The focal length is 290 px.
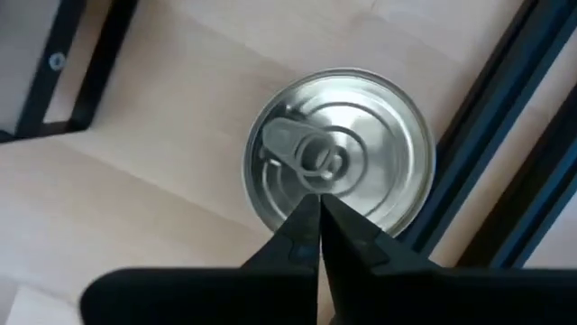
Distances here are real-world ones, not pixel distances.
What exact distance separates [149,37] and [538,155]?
24.7 centimetres

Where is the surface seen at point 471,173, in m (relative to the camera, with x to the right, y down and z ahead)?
(0.111, 0.006, 0.179)

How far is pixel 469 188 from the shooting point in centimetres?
18.0

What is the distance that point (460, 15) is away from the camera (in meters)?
0.169

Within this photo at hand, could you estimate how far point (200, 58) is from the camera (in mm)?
167

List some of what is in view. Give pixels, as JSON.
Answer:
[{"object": "loose tin", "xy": [341, 171]}]

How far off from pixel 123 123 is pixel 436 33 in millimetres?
191

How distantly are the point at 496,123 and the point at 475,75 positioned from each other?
3.1cm

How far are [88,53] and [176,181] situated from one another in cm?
8.5

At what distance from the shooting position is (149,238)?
0.191 m

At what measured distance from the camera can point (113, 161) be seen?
7.06 inches

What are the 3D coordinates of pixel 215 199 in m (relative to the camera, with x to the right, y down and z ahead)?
(-0.047, 0.023, 0.186)

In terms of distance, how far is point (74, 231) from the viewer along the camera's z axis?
0.188m

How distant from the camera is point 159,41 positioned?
0.164 metres

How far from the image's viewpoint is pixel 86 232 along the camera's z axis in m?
0.188
